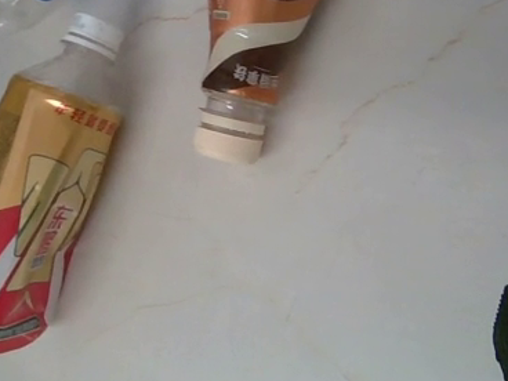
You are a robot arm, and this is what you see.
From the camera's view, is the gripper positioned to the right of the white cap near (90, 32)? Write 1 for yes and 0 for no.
1

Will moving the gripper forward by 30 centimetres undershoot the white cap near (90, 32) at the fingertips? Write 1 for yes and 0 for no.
0

